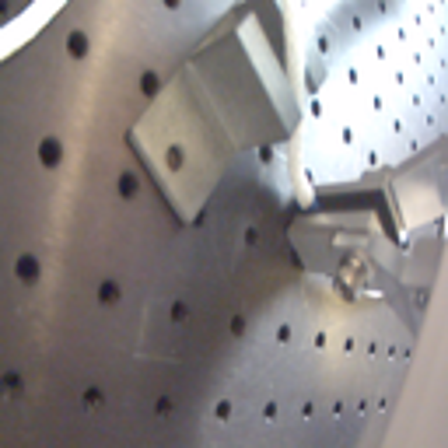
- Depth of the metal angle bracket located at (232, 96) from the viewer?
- around 11.1 cm
